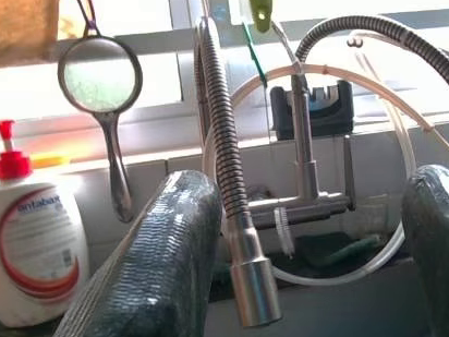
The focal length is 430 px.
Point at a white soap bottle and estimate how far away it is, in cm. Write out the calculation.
Location: (28, 255)
Endpoints: (10, 121), (39, 324)
Apparent span = √((39 − 10)² + (324 − 121)²) = 205 px
Physical span ≈ 18.7 cm
Depth = focal length × physical span / apparent span = 430 × 18.7 / 205 = 39.2 cm
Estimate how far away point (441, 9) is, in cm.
51.0
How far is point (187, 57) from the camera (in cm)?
52.9
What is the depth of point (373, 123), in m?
0.508
